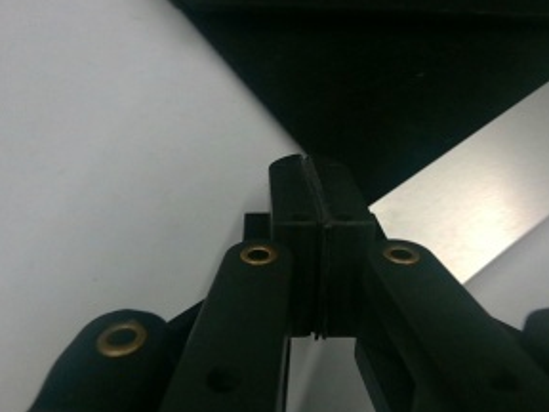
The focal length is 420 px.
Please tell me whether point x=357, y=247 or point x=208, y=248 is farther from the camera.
point x=208, y=248
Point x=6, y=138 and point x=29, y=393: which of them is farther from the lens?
point x=6, y=138
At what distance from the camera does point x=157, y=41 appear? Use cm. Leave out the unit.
14.4
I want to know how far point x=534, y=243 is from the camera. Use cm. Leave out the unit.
10.8
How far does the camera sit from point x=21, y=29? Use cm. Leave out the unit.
14.9
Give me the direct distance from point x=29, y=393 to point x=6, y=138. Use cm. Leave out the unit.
7.7
